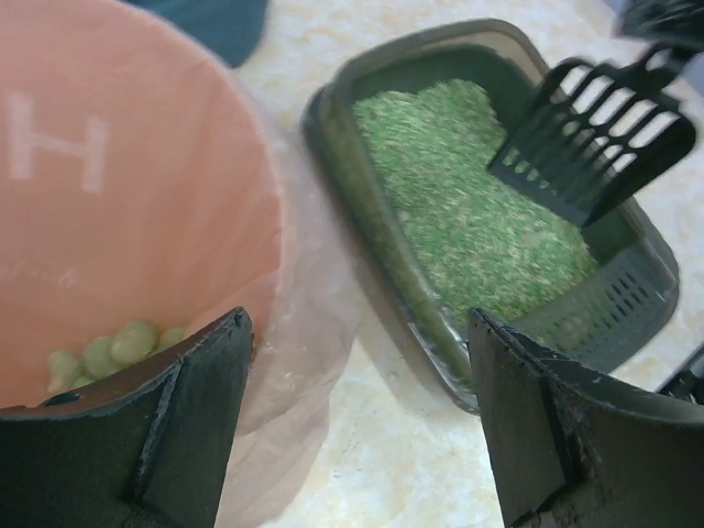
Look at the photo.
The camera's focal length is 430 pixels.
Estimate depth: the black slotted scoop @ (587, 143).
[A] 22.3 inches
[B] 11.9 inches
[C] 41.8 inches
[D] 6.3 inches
[B] 11.9 inches
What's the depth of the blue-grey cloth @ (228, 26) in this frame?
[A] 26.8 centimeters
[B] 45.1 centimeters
[B] 45.1 centimeters
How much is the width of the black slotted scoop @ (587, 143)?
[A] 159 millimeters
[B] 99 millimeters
[B] 99 millimeters
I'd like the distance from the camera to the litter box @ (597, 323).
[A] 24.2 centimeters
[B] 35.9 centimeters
[B] 35.9 centimeters
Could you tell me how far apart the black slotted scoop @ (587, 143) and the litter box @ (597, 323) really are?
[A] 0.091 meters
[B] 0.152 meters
[B] 0.152 meters
